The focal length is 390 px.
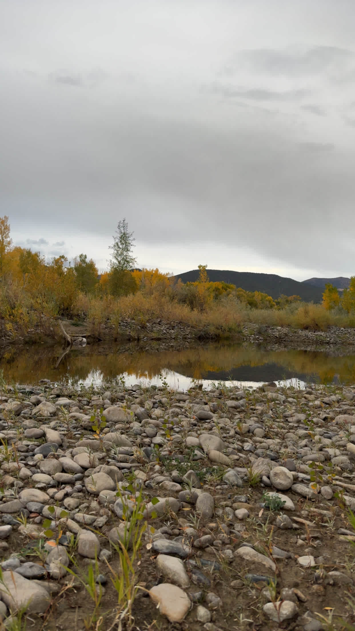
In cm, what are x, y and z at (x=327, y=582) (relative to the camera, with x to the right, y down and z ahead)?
(71, 126, 182)

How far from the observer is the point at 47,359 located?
34.7ft

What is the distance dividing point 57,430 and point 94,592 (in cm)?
249

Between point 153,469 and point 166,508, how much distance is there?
2.24ft

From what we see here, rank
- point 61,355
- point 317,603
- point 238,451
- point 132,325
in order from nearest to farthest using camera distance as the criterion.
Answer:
point 317,603 → point 238,451 → point 61,355 → point 132,325

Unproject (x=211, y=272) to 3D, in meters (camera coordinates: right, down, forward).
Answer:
(7.01, -8.70, 78.44)

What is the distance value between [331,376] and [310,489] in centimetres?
730

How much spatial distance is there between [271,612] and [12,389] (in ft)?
16.4

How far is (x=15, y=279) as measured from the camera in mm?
18125

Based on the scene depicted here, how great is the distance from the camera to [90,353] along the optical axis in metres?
12.1

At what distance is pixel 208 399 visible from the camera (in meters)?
5.72

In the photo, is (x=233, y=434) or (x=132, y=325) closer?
(x=233, y=434)

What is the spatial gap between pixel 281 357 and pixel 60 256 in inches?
672

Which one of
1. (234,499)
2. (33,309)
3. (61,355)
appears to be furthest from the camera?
(33,309)

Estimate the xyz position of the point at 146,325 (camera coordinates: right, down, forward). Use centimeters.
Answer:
(-146, 45, 1811)

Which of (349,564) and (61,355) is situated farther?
(61,355)

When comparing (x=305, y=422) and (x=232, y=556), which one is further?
(x=305, y=422)

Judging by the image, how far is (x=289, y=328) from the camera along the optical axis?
25312mm

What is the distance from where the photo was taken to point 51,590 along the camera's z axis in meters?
1.68

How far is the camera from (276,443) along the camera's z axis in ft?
12.4

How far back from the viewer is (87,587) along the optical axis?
156cm

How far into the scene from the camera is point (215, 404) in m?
5.23

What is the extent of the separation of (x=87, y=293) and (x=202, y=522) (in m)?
24.3
